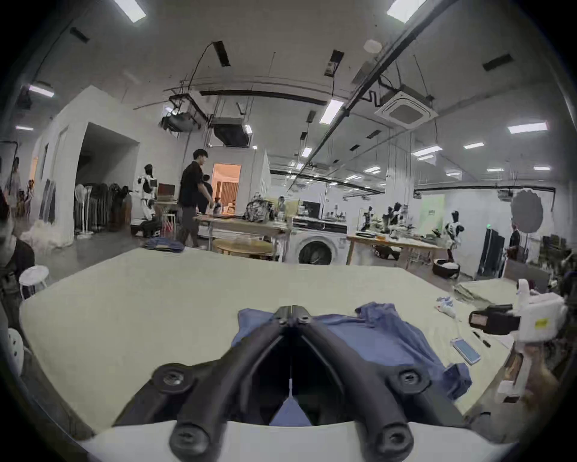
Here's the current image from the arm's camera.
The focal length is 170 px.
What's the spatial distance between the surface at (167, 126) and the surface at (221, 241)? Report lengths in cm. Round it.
Around 545cm, point to point.
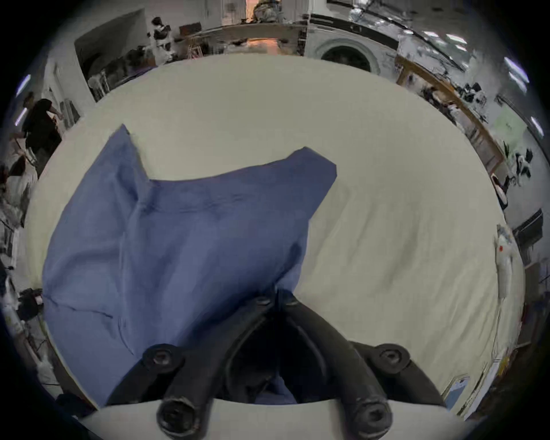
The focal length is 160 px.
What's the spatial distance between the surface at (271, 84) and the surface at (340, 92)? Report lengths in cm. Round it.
Around 14cm, point to point.
